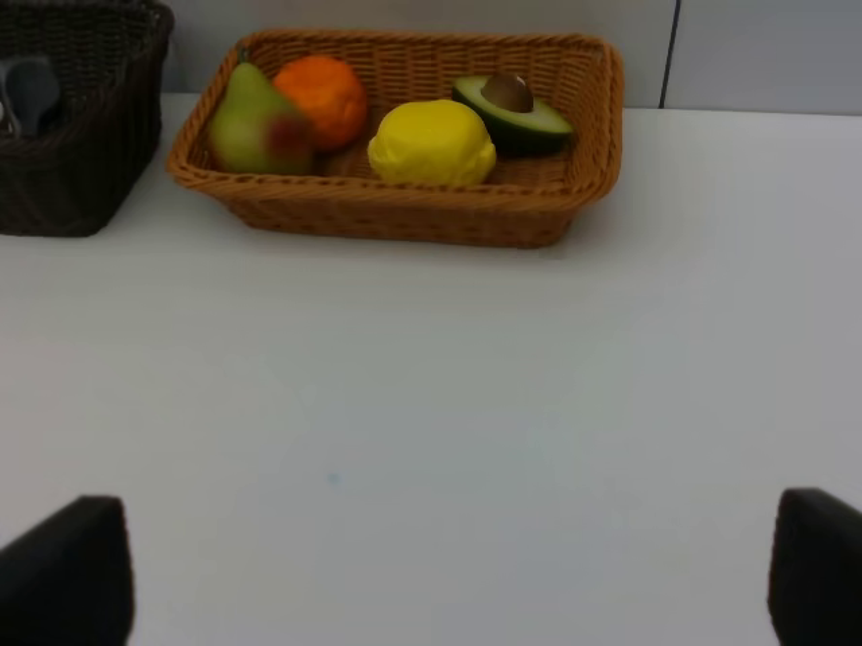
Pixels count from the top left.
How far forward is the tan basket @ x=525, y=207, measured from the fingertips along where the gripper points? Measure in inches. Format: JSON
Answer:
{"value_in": 15.0}
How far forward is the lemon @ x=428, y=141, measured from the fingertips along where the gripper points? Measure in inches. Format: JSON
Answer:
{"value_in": 17.3}
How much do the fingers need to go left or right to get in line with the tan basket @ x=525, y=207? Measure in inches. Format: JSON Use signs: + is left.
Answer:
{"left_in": -2.2}
